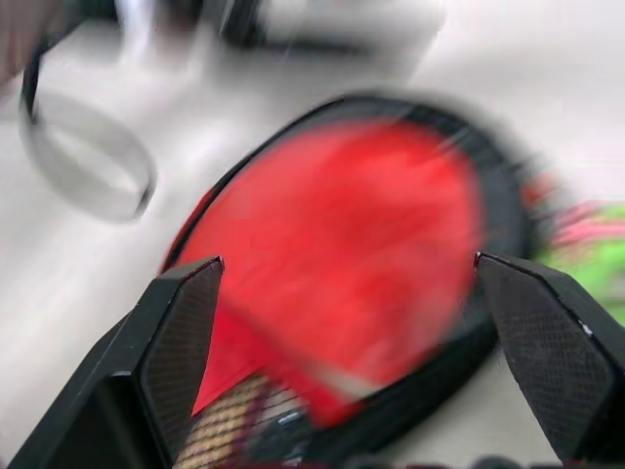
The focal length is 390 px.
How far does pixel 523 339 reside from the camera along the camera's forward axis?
0.08 m

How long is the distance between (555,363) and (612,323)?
0.01 meters

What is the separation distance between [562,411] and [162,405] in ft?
0.23

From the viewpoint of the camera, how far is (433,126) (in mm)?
198

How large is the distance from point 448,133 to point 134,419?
0.599 feet

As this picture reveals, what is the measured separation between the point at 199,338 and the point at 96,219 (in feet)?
0.81

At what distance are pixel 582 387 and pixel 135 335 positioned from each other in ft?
0.25

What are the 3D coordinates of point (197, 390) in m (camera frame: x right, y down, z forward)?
(-0.023, 0.033, 0.081)

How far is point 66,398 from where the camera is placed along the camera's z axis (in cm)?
5.6

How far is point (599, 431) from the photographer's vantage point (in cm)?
6.1

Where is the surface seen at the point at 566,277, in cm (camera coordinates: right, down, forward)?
(5.2, 0.9, 7.6)

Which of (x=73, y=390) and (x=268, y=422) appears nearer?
(x=73, y=390)

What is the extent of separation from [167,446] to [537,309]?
73mm

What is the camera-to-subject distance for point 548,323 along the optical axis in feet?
0.24

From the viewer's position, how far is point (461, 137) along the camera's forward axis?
18.8 cm

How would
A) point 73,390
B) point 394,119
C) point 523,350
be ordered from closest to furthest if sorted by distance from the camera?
point 73,390
point 523,350
point 394,119

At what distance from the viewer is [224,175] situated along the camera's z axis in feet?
0.82

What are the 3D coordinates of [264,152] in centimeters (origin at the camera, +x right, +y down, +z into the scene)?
(-2.7, -5.0, 23.9)

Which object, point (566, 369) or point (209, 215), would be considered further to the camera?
point (209, 215)

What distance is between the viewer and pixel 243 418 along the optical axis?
0.15 metres

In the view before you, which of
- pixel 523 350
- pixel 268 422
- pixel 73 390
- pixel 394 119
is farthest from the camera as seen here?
pixel 394 119

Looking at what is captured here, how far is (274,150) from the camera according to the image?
23.6 cm

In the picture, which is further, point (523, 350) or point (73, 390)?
point (523, 350)
